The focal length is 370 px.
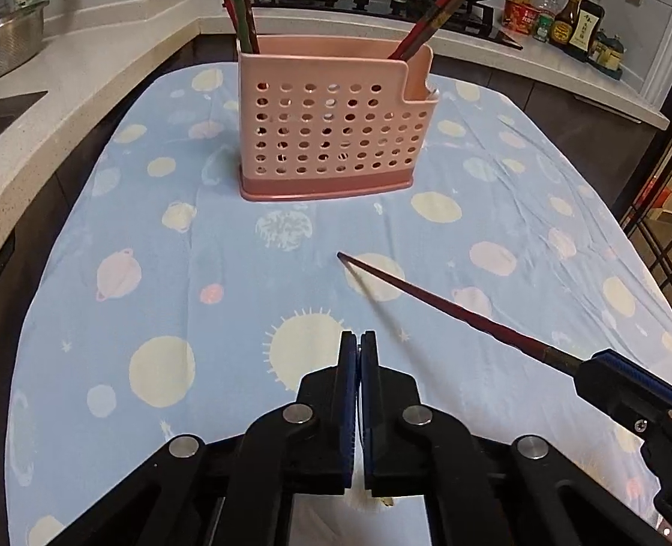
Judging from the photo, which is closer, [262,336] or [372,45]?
[262,336]

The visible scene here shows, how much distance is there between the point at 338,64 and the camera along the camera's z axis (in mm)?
253

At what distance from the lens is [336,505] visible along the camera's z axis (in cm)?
19.2

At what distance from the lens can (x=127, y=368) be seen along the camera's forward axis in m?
0.228

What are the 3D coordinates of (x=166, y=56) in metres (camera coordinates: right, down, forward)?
(-0.314, -0.381, 0.531)

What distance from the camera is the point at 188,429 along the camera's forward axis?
21.0 centimetres

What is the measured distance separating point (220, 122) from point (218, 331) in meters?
0.296

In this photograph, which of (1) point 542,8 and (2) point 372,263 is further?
(1) point 542,8

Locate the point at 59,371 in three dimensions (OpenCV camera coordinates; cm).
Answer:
(-20.9, 7.8, 21.4)

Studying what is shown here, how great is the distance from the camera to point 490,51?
660mm

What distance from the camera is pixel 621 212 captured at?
3.325ft

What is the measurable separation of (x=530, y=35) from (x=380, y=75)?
1123mm

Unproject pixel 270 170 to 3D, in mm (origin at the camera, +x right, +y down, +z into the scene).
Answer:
(-61, -94, 329)

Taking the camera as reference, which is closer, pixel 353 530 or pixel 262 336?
pixel 353 530

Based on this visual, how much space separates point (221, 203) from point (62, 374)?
213 millimetres

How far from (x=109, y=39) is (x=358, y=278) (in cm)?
69.1

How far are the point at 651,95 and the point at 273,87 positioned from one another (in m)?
1.220

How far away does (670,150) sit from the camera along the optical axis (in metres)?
0.775

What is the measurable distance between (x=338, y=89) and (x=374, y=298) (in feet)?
0.568

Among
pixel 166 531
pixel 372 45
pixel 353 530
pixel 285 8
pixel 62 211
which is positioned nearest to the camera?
pixel 166 531

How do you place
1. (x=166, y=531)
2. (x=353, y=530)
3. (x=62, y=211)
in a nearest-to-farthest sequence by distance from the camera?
(x=166, y=531) < (x=353, y=530) < (x=62, y=211)

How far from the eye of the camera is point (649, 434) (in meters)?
0.089

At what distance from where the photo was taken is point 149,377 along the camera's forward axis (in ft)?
0.746
